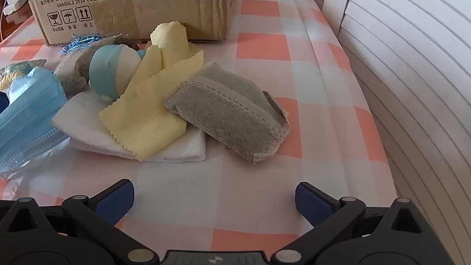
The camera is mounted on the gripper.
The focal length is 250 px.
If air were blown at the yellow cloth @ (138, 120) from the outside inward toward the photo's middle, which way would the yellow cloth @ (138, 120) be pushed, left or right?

Right

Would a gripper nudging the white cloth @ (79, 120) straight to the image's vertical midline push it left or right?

Right

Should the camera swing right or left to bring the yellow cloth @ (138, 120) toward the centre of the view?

Left

